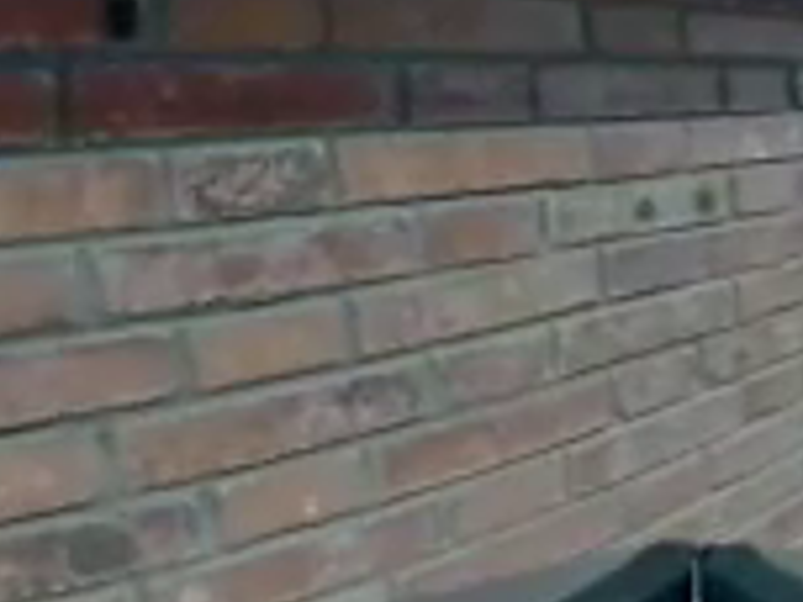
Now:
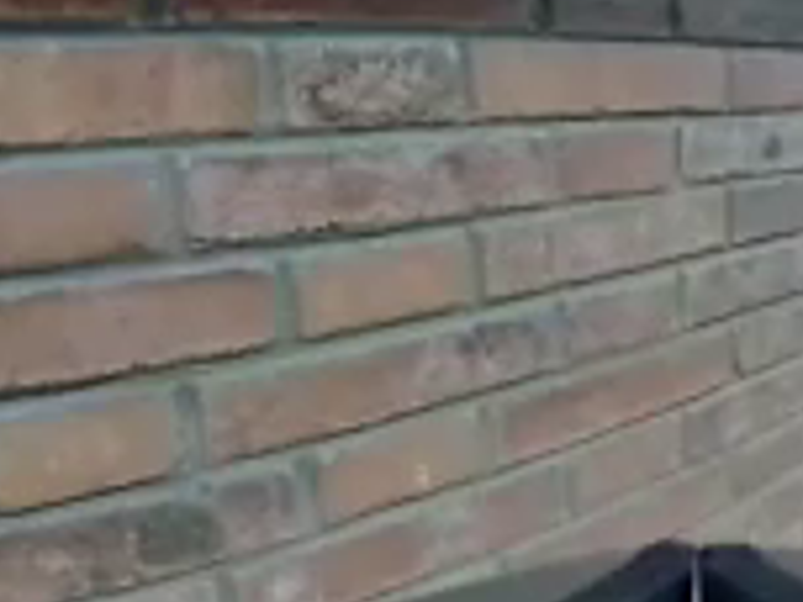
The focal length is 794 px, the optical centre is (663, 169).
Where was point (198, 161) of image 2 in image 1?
[107, 250]
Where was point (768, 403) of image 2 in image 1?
[657, 443]
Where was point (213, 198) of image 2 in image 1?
[120, 279]
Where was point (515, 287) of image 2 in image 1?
[387, 346]
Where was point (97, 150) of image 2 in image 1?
[27, 246]
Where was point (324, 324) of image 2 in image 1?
[218, 379]
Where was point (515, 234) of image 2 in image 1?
[385, 301]
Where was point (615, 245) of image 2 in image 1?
[483, 306]
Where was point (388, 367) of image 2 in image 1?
[274, 414]
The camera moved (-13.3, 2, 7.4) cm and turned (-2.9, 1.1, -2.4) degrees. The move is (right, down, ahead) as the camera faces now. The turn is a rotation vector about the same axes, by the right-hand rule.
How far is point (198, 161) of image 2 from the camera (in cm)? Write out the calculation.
Same point in image 1: (107, 250)
Lens distortion: too large to triangulate
Depth ≈ 37.8 cm
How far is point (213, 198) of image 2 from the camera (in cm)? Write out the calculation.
Same point in image 1: (120, 279)
Lens distortion: too large to triangulate
Depth ≈ 38.5 cm
